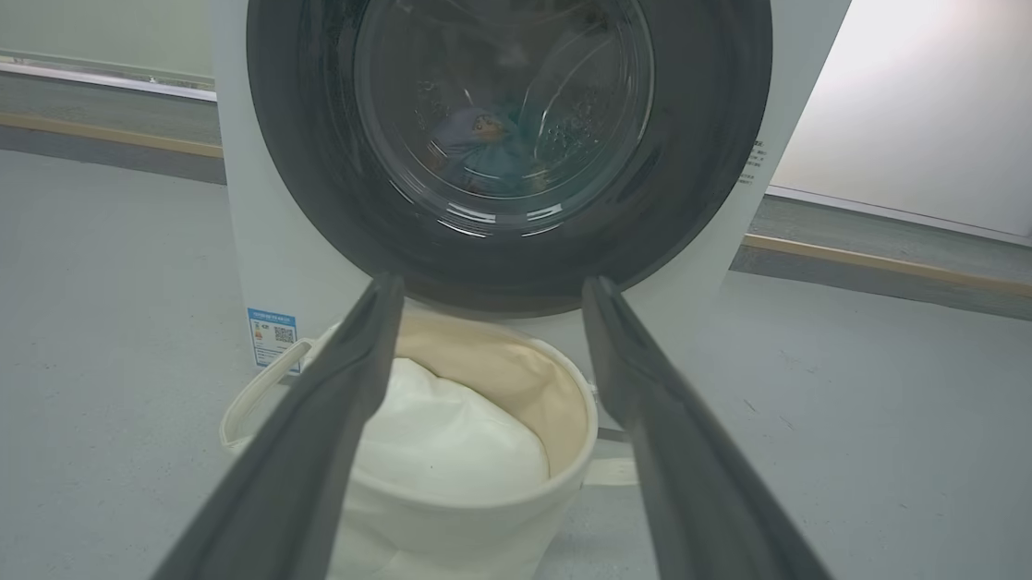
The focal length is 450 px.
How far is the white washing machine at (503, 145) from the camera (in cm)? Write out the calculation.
True size ≈ 59.5 cm
Opposite edges: (224, 145), (785, 145)
Size in the image = 785 − 224 = 561 px
Distance = focal length × true size ÷ size in the image = 450 × 59.5 ÷ 561 = 47.7 cm
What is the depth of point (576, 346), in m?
0.599
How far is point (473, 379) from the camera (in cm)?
60.0
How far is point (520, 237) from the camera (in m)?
0.519
